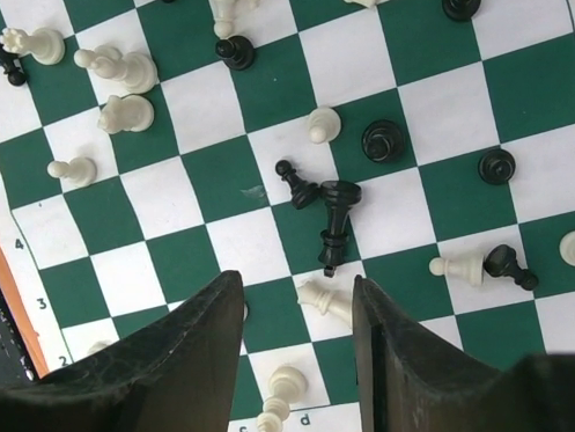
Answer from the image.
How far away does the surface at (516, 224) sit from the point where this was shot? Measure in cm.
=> ~22 centimeters
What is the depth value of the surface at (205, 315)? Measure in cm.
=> ~11 centimeters
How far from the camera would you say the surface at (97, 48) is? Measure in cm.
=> ~25 centimeters
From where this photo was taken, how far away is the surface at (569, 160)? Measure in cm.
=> ~21 centimeters
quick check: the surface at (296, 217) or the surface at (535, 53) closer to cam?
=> the surface at (535, 53)
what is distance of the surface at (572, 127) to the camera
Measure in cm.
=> ~21 centimeters
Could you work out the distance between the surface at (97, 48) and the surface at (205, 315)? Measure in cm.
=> ~19 centimeters
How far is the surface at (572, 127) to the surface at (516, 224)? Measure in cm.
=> ~5 centimeters
